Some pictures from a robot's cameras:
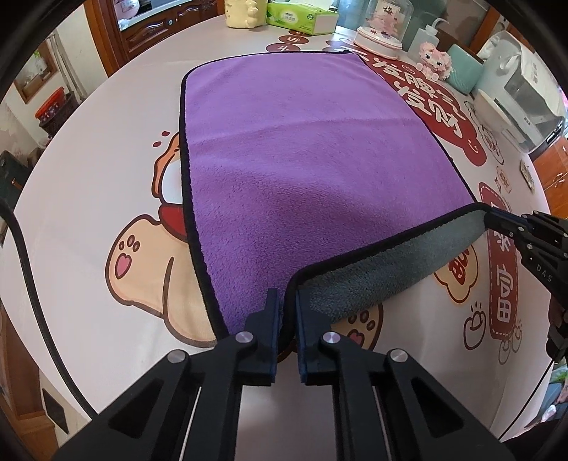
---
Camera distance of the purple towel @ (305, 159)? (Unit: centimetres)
Roughly 16.9 cm.
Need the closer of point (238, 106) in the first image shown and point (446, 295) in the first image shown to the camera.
Point (446, 295) in the first image shown is the nearer one.
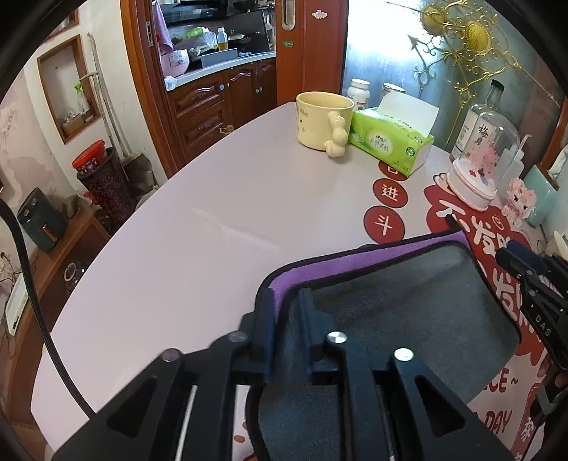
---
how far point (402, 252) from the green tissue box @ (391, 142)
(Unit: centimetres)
18.7 cm
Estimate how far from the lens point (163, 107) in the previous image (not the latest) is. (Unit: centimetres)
It's about 18.8 cm away.
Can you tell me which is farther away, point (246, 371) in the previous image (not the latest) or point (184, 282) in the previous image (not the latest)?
Point (184, 282) in the previous image (not the latest) sits farther back.
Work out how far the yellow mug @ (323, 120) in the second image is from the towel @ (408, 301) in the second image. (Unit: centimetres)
Estimated: 26.2 cm.
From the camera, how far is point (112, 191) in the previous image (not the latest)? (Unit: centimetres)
Around 15.1 cm.
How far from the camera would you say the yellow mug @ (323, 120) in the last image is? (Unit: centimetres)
28.2 cm.
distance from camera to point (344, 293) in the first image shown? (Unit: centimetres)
About 13.3 cm.
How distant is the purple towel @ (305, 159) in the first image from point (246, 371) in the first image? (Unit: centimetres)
Straight line: 15.4 cm.
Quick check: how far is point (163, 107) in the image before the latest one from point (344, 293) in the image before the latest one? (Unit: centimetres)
The distance is about 26.1 cm.
